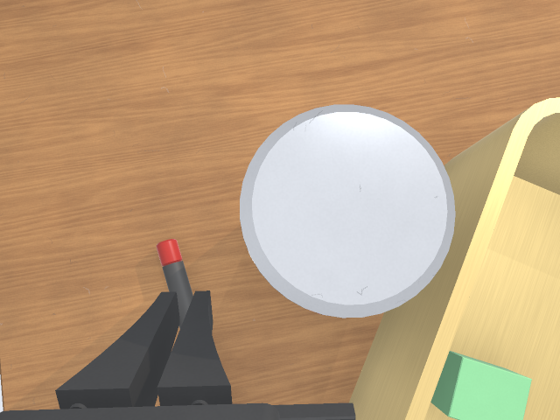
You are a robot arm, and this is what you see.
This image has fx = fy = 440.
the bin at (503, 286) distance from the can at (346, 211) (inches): 6
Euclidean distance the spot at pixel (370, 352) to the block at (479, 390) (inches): 2
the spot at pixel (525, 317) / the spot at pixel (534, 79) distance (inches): 6
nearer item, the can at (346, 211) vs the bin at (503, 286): can
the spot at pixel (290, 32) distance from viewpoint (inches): 11
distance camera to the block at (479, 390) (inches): 8
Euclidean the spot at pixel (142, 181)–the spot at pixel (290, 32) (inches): 5
